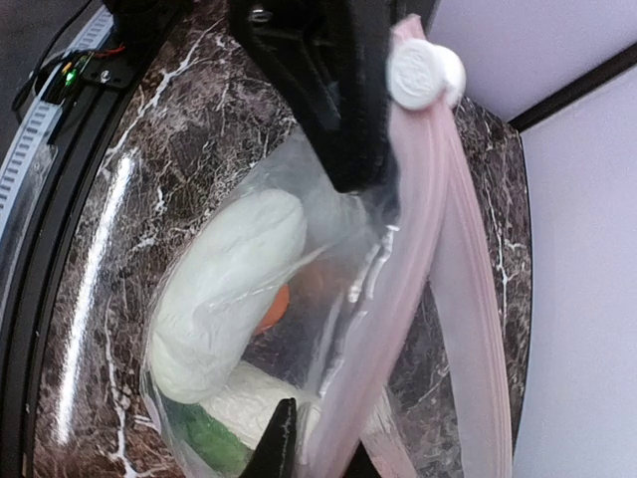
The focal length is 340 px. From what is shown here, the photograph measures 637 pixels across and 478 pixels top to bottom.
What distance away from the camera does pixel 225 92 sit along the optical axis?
405mm

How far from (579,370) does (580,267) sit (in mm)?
182

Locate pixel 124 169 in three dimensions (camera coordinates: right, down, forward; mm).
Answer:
(-206, -78, 338)

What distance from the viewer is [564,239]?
20.41 inches

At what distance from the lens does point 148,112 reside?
0.362 metres

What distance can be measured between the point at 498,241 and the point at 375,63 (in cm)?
55.3

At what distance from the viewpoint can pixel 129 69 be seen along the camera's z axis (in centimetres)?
35.5

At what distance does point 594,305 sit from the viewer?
0.428m

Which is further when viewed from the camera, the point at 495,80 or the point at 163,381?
the point at 495,80

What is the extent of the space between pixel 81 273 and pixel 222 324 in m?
0.244

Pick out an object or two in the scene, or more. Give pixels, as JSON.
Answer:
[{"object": "zipper", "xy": [398, 250]}]

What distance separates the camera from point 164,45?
0.389 metres

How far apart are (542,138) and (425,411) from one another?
613mm

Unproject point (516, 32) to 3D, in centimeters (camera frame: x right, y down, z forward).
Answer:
(37.9, -38.0, 46.6)

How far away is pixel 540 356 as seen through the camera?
49.9 centimetres

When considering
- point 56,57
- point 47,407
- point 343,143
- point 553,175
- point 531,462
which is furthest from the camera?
point 553,175

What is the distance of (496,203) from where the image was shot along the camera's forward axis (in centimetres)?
54.4

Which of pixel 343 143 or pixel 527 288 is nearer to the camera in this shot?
pixel 343 143
